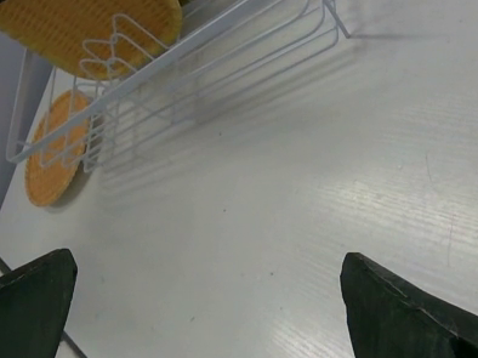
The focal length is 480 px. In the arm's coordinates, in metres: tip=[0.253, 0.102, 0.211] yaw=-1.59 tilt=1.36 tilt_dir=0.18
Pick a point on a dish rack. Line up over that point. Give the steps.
Dish rack: pixel (268, 18)
Spot straight below the gripper: (444, 330)
Error right in the image: about -0.109 m
Error up in the image: about 0.303 m
Image right, in the arm's axes = (cos(yaw), sin(yaw)) = (cos(-1.59), sin(-1.59)) = (-0.019, -1.000)
Image up, in the arm's axes = (-sin(yaw), cos(yaw)) = (1.000, -0.019)
Move = error right * image right + error up * image up = -0.109 * (-0.019, -1.000) + 0.303 * (1.000, -0.019) = (0.305, 0.103) m
Goal = tip + move = (0.253, 0.102) + (0.305, 0.103) = (0.558, 0.205) m
Length of the move = sqrt(0.305^2 + 0.103^2) = 0.322 m
Already lined up (within 0.02 m)? 0.322 >= 0.02, so no
